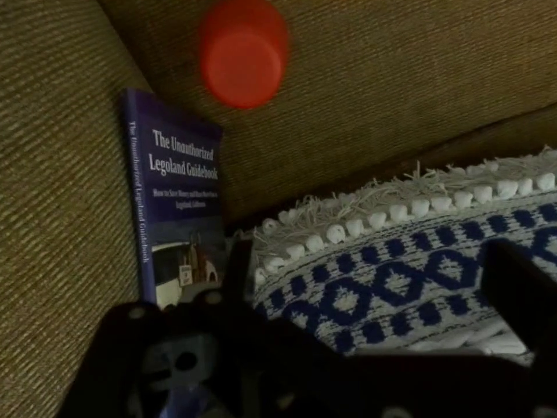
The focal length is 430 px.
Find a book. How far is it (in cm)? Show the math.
Pixel: (174, 140)
Endpoints: (172, 108), (188, 292)
Span in the image = √((188 − 172)² + (292 − 108)²) = 185 px
Real span ≈ 13.6 cm
Depth = focal length × real span ÷ span in the image = 430 × 13.6 ÷ 185 = 31.6 cm
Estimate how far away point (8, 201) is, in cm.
19.4
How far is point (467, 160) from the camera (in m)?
0.444
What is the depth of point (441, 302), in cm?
31.0
